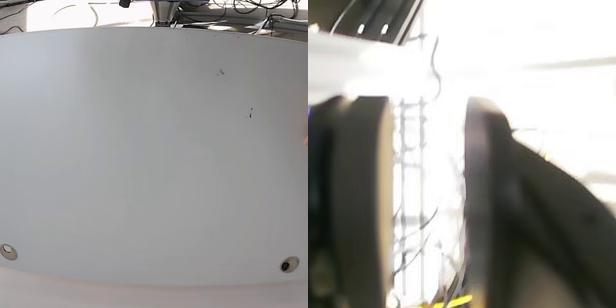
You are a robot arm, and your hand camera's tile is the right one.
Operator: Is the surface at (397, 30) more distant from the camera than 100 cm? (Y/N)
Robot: N
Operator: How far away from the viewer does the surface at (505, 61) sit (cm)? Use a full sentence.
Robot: The distance between the lens and the surface at (505, 61) is 87.5 cm.
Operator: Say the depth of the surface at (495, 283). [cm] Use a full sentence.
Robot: The surface at (495, 283) is at a depth of 9.4 cm.
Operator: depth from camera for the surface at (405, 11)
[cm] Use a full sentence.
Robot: From the viewpoint of this photo, the surface at (405, 11) is 70.0 cm away.
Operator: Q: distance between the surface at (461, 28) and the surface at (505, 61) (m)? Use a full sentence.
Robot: As the crow flies, the surface at (461, 28) to the surface at (505, 61) is 0.086 m.
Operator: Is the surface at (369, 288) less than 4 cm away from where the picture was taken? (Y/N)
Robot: N
